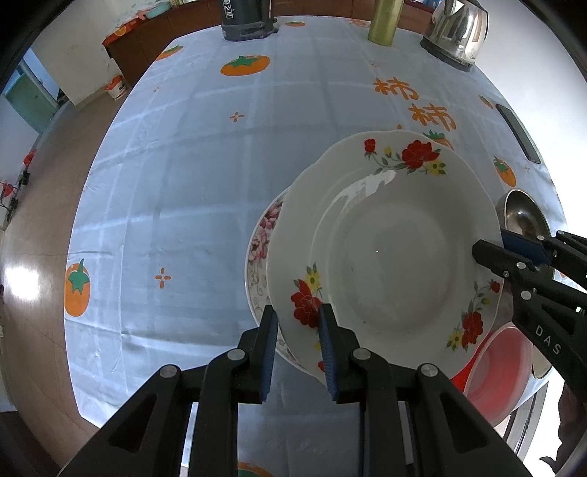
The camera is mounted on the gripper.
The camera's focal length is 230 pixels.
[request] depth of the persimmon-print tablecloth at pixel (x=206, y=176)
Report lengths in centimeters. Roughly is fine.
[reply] It's about 23 cm away.
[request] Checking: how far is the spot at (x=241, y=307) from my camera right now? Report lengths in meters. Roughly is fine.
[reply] Depth: 0.20 m.
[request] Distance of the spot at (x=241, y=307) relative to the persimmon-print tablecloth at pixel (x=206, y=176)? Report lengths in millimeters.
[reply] Looks like 150 mm.
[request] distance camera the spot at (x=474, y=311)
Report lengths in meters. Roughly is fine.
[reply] Looks like 0.13 m.
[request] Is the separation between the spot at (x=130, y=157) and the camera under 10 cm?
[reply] no
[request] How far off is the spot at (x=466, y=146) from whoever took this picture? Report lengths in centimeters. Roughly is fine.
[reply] The depth is 24 cm.
